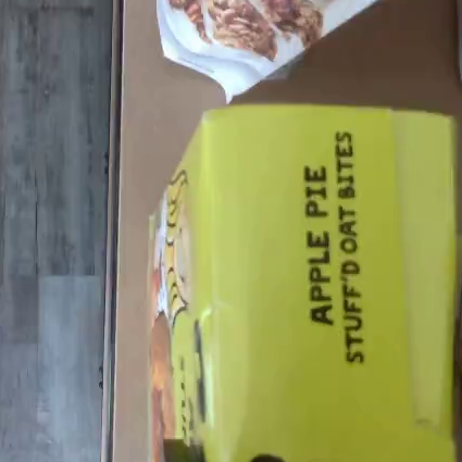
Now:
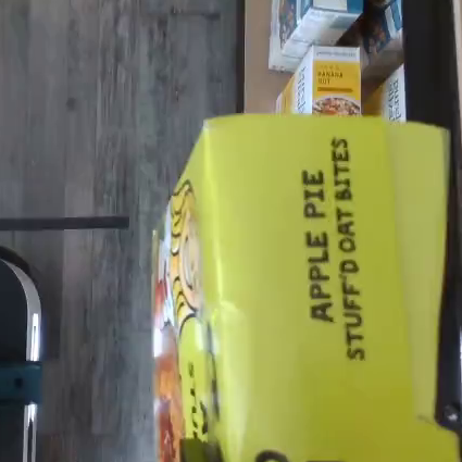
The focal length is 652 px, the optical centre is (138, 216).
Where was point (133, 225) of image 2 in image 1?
out of view
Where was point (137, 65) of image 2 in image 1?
[6, 62]
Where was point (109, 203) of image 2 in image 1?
out of view
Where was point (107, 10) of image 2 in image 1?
out of view
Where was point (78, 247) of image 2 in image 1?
out of view
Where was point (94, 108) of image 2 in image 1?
out of view
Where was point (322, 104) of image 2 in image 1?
hidden
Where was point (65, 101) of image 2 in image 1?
out of view
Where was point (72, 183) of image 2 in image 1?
out of view
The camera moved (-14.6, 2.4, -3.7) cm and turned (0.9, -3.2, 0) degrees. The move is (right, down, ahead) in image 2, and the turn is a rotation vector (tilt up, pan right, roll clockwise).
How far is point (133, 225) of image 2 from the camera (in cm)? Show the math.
In image 1: out of view, so can't triangulate
Estimated depth ≈ 102.9 cm
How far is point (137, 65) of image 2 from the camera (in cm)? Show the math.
In image 1: (6, 62)
Lens distortion: small
Corrected for the turn = (6, 62) rotated by (-0.9, 3.2, 0) degrees = (44, 74)
Parallax in x = 44 - 137 = -93 px
Pixels from centre = 44 - 138 = -94 px
Depth = (focal length · move right - pixels from centre · move ahead) / parallax = (652 · (-14.6) - (-94) · (-3.7)) / (-93) = (-9519.2 - 347.8) / (-93) = -9867 / (-93) = 106.1 cm
